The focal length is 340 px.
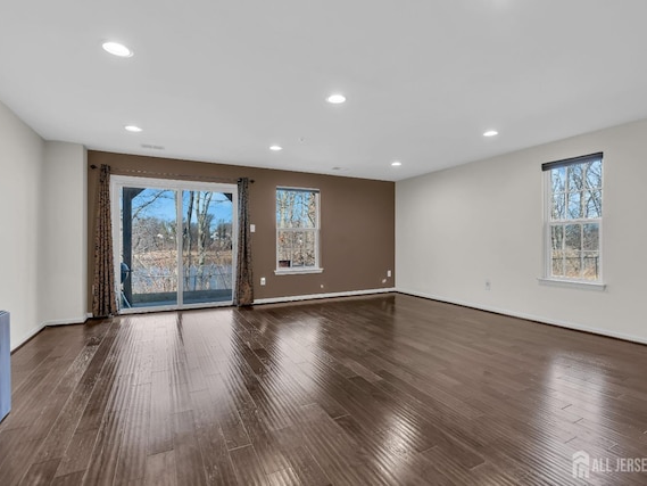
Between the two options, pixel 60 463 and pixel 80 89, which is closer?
pixel 60 463

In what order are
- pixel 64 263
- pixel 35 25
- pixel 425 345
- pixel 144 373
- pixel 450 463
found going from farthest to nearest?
pixel 64 263, pixel 425 345, pixel 144 373, pixel 35 25, pixel 450 463

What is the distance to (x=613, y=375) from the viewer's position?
115 inches

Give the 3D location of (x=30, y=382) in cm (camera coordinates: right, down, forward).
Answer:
(-240, 115, 283)

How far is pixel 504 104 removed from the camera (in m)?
3.37

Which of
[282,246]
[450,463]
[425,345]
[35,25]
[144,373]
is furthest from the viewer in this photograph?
[282,246]

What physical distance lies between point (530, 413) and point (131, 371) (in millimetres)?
3232

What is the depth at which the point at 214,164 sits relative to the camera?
5984 mm

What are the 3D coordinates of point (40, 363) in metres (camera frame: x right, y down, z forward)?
(-2.68, 1.14, 3.27)

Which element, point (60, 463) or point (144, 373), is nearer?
point (60, 463)

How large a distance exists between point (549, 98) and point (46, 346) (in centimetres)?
584

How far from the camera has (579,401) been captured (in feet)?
8.02

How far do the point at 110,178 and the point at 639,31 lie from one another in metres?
6.21

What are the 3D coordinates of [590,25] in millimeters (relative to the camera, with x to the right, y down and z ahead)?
(1689, -1371, 2125)

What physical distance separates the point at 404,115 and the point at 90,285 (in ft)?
16.6

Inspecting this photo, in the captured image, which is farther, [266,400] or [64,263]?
[64,263]

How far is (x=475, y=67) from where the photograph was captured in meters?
2.66

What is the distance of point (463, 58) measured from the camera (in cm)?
253

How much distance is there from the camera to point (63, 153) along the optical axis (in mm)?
4780

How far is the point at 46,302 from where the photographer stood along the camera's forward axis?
15.5 feet

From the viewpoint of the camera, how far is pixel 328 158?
570 cm

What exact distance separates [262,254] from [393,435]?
4.67 metres

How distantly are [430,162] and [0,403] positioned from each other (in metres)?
5.93
